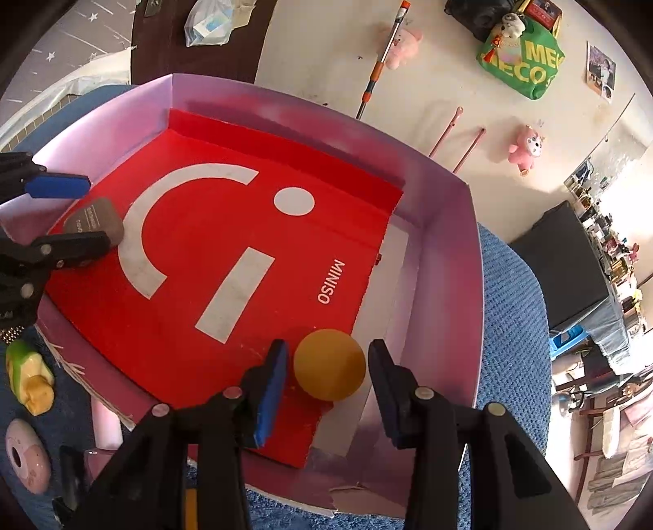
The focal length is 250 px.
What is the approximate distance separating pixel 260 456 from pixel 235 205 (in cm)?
16.9

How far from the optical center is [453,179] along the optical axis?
17.7 cm

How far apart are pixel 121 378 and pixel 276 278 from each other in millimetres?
116

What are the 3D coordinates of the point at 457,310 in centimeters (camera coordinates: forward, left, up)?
(12.1, -7.1, -2.4)

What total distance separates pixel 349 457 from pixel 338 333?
7.4cm

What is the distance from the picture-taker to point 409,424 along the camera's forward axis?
2.47 inches

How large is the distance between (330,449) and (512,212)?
1503mm

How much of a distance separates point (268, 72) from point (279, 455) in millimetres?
1563

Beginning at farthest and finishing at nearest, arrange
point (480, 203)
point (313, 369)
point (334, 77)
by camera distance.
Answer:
point (480, 203)
point (334, 77)
point (313, 369)

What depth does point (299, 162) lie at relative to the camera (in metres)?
0.205

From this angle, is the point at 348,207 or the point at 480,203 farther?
the point at 480,203

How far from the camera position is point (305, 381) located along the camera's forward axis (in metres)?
0.109

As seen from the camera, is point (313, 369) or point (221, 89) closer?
point (313, 369)

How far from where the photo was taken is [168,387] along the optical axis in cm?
10.1

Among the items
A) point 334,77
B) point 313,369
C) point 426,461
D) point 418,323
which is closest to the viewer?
point 426,461

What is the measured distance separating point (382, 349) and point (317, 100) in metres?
1.385

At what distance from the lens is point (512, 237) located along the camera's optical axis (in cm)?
121.3

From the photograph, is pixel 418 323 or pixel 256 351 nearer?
pixel 256 351

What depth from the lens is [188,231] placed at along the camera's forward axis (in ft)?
0.512

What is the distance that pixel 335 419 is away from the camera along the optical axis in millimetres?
121

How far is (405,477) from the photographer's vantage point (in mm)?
77

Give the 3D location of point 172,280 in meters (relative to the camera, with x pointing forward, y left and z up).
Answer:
(0.134, 0.095, -0.008)

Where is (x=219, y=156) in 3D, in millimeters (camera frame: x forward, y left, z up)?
(203, 98, 103)
